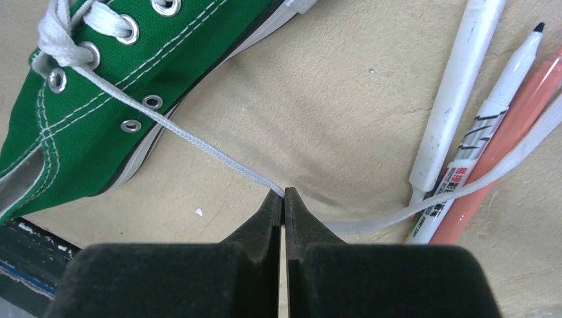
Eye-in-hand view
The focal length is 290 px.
Input: Now determine: the point at (445,231) or the point at (71,46), which is farther from the camera?
Output: the point at (445,231)
Input: Could you work out the distance between the point at (139,94) and the point at (338,36)?
Output: 9 cm
Input: Give me the depth of the point at (528,49).
Output: 11 cm
